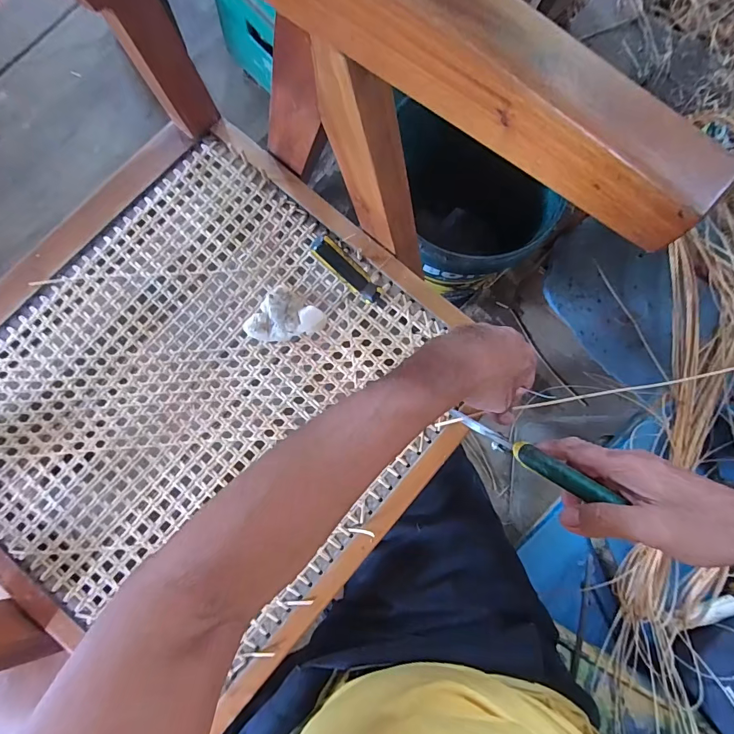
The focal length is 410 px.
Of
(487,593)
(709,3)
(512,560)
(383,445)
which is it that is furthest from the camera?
(709,3)

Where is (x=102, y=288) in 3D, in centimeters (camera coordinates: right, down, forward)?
(-28.4, -8.5, 44.0)

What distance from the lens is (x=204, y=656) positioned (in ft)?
0.659

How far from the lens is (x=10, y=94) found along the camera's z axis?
89.4 cm

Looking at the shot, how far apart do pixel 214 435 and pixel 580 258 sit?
28.07 inches

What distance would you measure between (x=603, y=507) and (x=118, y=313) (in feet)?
1.592

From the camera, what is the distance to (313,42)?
268 mm

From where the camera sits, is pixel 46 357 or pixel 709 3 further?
pixel 709 3

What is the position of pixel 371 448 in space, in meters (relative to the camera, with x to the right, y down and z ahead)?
(0.003, 0.054, 0.271)

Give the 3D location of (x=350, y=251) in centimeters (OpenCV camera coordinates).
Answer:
(-1.8, -12.9, 45.6)

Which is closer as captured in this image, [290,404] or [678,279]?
[290,404]

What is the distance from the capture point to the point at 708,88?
1055mm

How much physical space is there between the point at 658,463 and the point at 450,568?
213mm

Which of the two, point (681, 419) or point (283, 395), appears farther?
point (681, 419)

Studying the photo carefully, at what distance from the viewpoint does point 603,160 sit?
193 mm

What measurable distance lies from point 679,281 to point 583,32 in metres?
0.890

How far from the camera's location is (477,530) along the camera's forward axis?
1.421 feet

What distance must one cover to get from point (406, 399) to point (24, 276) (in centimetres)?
44.0

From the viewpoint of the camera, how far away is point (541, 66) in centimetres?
19.0

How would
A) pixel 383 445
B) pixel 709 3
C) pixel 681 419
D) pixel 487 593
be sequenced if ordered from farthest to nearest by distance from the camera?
1. pixel 709 3
2. pixel 681 419
3. pixel 487 593
4. pixel 383 445

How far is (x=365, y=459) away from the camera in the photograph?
268 millimetres

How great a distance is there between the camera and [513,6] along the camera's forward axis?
0.196m

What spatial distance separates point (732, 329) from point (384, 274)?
50.4 centimetres
